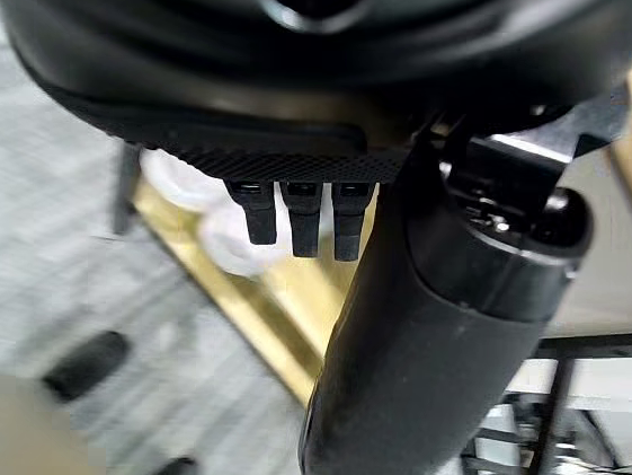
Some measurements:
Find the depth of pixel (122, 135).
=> about 6.3 cm
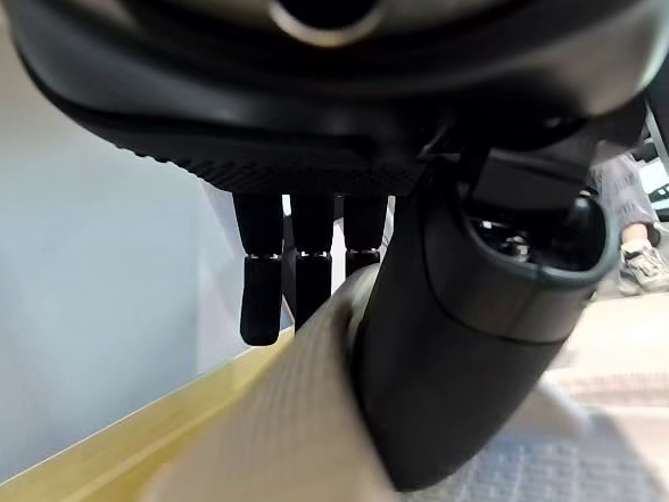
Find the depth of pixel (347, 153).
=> about 5.8 cm
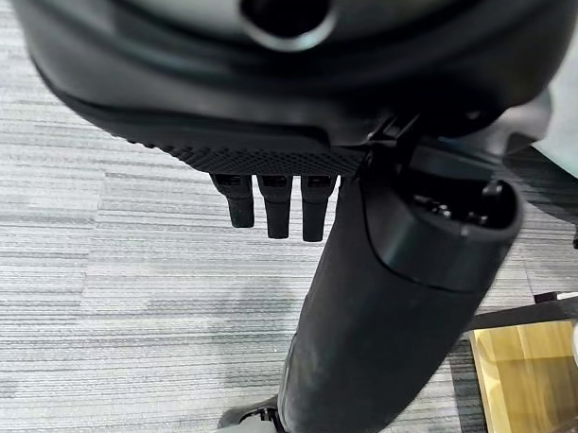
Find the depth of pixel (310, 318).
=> about 6.5 cm
